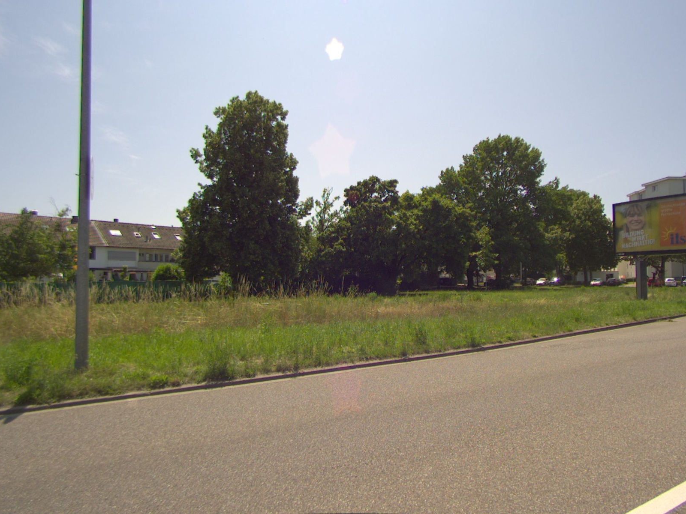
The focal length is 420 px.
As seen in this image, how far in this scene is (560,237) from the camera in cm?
6427

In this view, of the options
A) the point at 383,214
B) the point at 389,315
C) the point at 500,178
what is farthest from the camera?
the point at 500,178

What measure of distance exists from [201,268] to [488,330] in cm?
2198

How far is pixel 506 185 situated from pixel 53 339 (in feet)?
202

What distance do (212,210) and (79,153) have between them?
78.7 ft

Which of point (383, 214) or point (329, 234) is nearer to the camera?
point (329, 234)

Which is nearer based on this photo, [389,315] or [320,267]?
[389,315]

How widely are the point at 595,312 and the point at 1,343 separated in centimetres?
1531

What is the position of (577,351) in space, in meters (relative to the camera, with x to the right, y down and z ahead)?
(4.40, 1.71, 7.78)

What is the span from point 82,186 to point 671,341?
37.4ft

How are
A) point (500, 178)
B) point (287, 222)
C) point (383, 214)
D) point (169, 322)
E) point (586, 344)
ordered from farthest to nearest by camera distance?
point (500, 178) → point (383, 214) → point (287, 222) → point (169, 322) → point (586, 344)

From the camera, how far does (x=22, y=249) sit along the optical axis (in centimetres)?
3852

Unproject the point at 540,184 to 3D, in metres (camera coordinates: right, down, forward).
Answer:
(26.89, -9.49, 56.97)

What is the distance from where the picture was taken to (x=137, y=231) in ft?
208

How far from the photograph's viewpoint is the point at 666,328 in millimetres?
11359

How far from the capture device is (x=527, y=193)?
193 feet

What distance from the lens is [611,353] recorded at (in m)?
7.65

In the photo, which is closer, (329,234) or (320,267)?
(329,234)

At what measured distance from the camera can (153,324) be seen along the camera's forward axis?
30.7 ft

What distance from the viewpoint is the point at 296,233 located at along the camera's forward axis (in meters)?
33.0

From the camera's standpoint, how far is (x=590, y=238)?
61561mm

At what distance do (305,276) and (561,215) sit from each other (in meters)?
36.1

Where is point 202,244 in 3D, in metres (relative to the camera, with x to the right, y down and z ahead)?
(-9.24, -0.78, 28.15)
